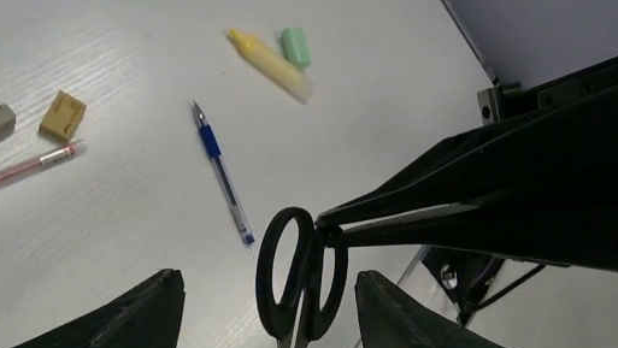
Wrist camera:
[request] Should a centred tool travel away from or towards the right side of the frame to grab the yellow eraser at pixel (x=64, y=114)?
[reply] away from
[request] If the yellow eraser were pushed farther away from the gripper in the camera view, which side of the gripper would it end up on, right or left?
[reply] left
